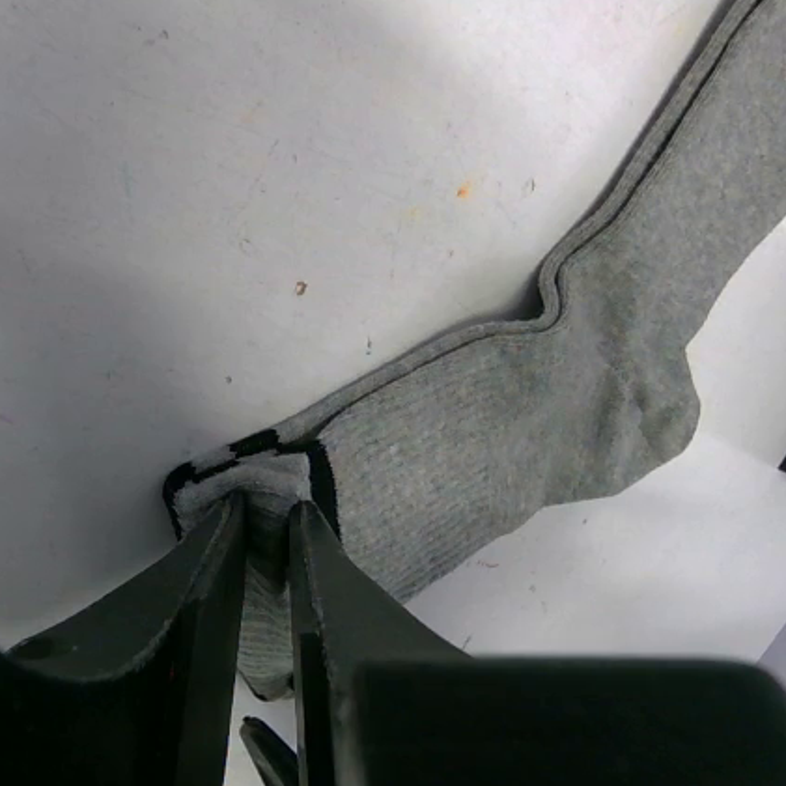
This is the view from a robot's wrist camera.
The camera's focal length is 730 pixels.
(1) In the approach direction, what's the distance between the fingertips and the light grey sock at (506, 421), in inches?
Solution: approximately 1.7 inches
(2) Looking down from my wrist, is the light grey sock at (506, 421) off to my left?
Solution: nope
